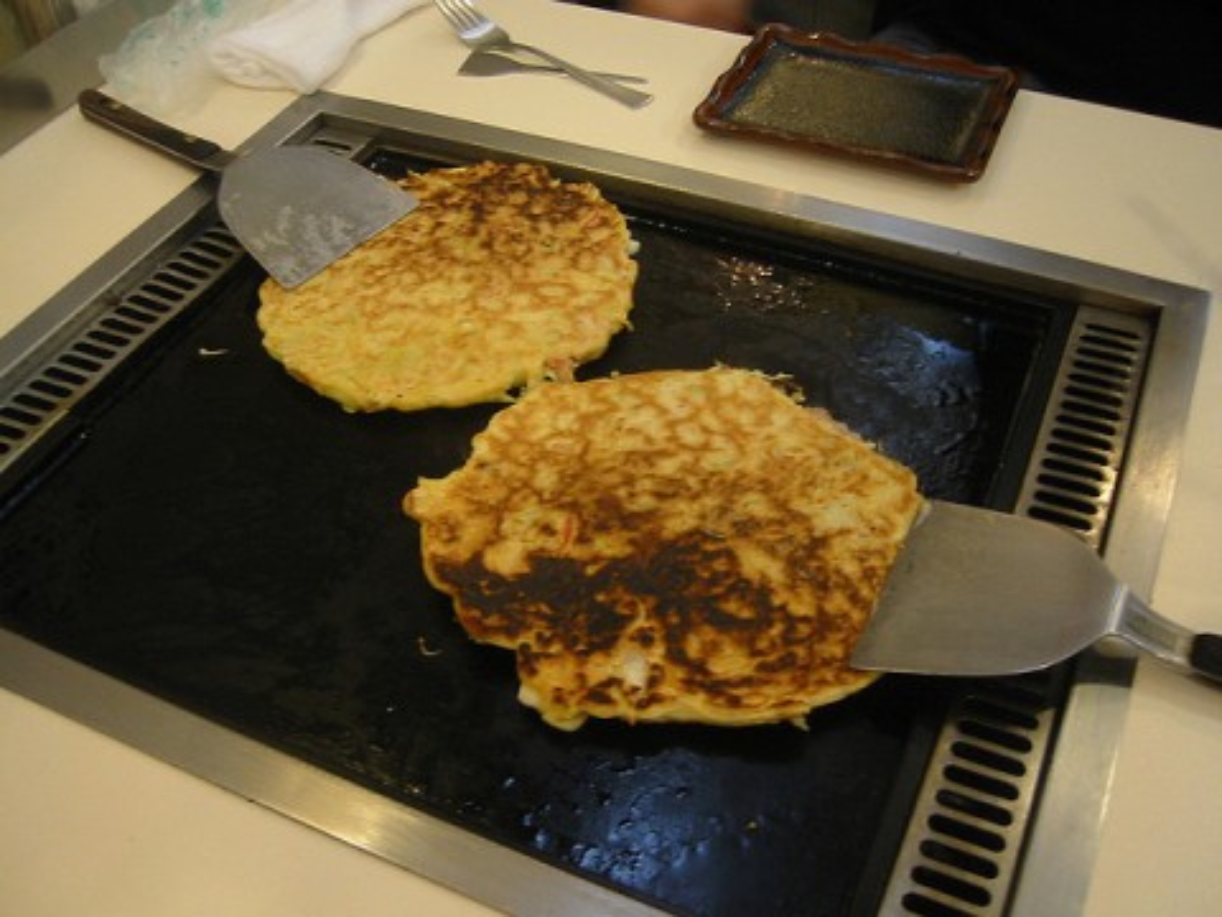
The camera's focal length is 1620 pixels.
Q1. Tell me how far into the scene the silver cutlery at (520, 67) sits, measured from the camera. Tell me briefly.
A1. Somewhere near 98.3 cm.

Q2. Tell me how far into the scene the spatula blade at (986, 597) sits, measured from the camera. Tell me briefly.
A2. Somewhere near 67.0 cm.

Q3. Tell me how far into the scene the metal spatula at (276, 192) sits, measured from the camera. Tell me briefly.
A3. Somewhere near 87.7 cm.

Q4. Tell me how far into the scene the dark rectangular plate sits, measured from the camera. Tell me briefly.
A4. Somewhere near 90.9 cm.

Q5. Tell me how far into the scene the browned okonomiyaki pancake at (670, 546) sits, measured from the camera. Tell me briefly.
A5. Somewhere near 71.7 cm.

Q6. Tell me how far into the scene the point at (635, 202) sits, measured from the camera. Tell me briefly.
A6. Somewhere near 88.0 cm.

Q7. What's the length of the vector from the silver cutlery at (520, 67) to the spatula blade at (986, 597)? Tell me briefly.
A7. Close to 47.8 cm.

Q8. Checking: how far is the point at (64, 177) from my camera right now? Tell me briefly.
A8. About 92.6 cm from the camera.

